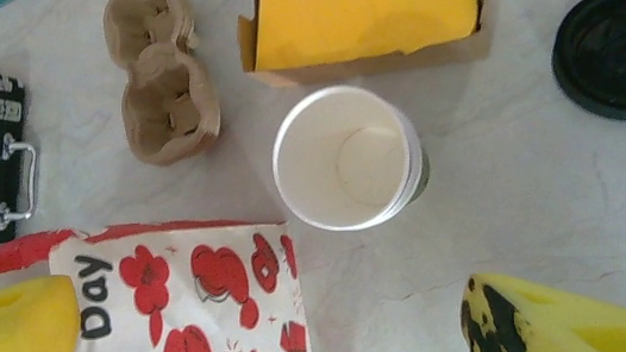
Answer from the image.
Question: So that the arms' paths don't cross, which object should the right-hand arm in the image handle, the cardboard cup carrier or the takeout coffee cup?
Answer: the takeout coffee cup

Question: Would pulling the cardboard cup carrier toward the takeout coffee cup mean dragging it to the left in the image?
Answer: no

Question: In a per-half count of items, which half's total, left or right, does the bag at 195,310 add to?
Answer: left

